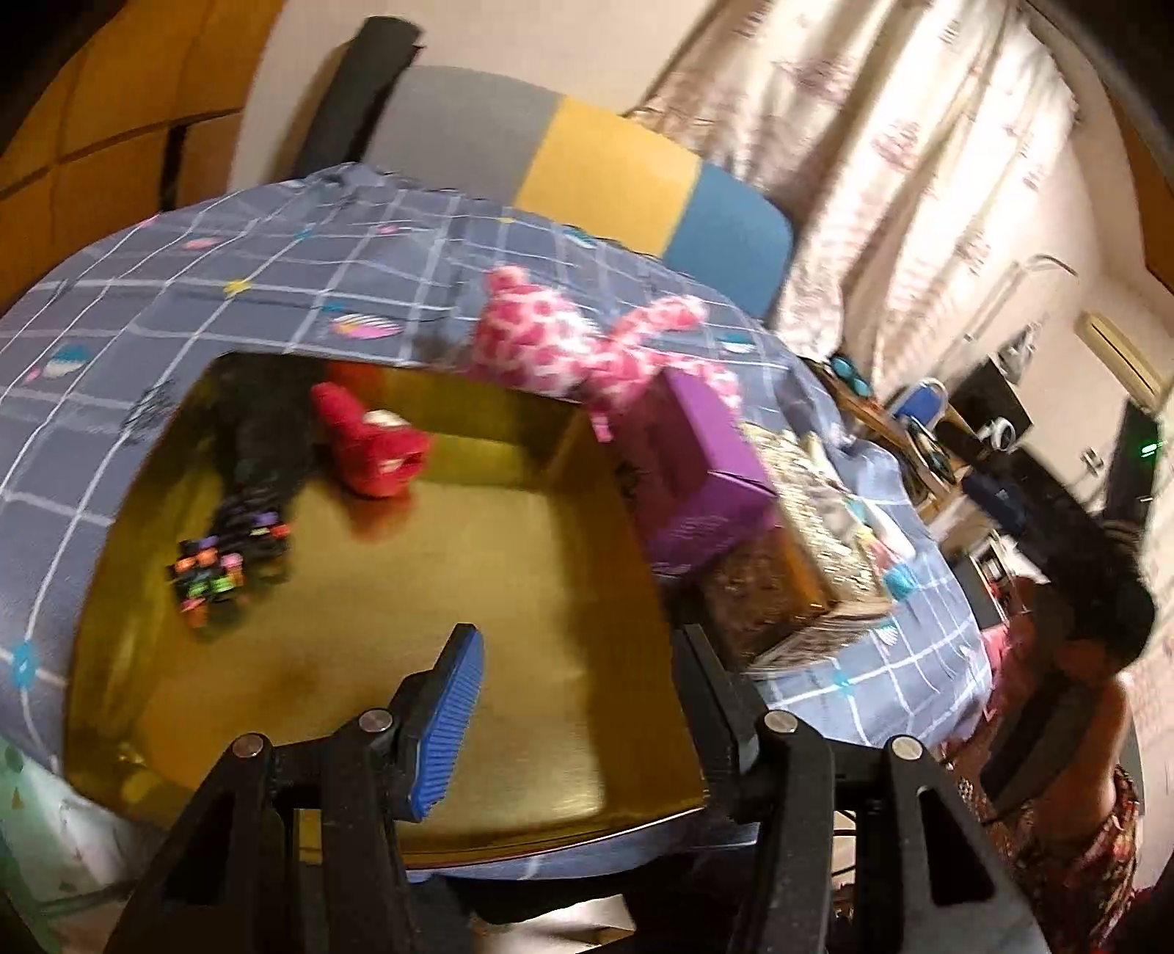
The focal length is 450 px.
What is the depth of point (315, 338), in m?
0.34
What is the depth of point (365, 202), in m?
0.60
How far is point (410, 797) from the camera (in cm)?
6.2
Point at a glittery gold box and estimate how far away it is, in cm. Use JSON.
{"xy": [800, 529], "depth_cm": 24.4}
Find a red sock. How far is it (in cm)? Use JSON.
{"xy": [371, 444], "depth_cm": 23.5}
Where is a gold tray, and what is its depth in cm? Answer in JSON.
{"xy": [469, 588], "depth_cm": 25.2}
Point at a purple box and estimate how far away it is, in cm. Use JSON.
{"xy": [696, 478], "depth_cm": 22.4}
